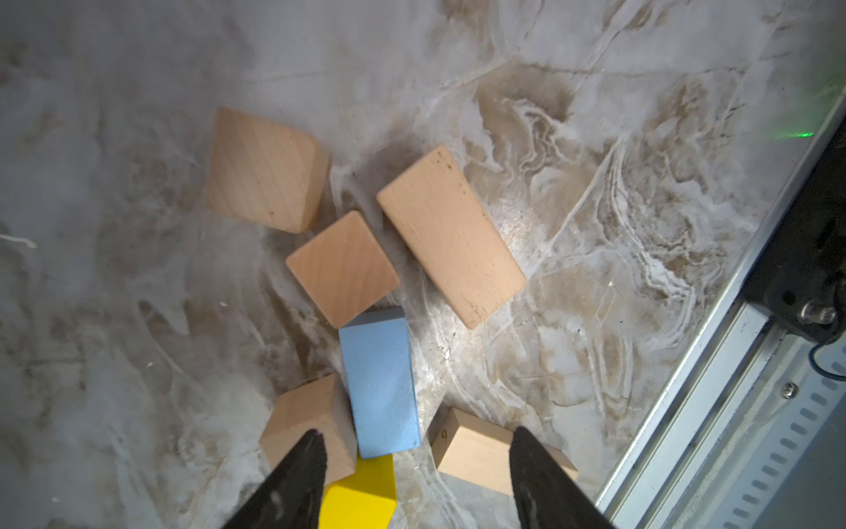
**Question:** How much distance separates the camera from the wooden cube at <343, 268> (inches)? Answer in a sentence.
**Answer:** The wooden cube at <343, 268> has a depth from the camera of 4.1 inches.

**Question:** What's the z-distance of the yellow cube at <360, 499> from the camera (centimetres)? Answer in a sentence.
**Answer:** The distance between the lens and the yellow cube at <360, 499> is 12.1 centimetres.

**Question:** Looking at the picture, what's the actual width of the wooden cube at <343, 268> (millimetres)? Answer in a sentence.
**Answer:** The wooden cube at <343, 268> is roughly 30 millimetres across.

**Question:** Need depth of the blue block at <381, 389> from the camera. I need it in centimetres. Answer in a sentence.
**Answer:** The distance from the camera to the blue block at <381, 389> is 13.0 centimetres.

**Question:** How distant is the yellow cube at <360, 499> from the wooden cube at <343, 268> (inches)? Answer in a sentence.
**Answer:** From the wooden cube at <343, 268> to the yellow cube at <360, 499> it is 3.6 inches.

